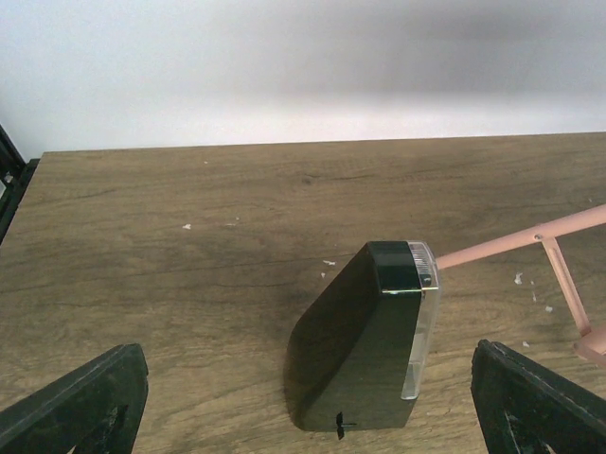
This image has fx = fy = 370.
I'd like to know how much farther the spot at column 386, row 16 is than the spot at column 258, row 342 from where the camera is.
Around 94 mm.
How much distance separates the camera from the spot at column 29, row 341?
Around 360 mm.
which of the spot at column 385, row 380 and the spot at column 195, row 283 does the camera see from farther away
The spot at column 195, row 283.
